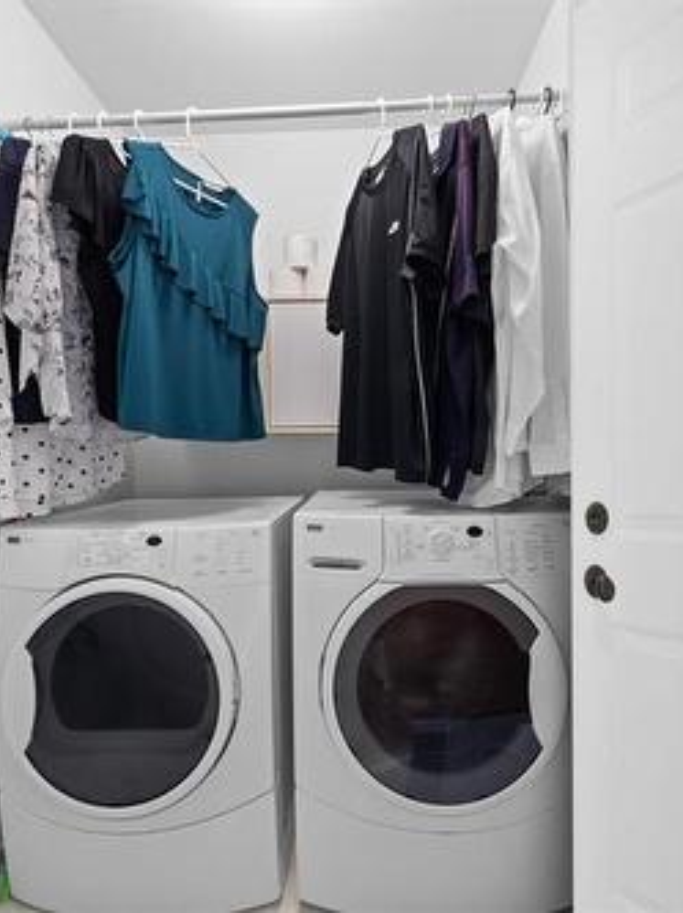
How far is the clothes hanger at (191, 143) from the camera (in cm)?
162.1
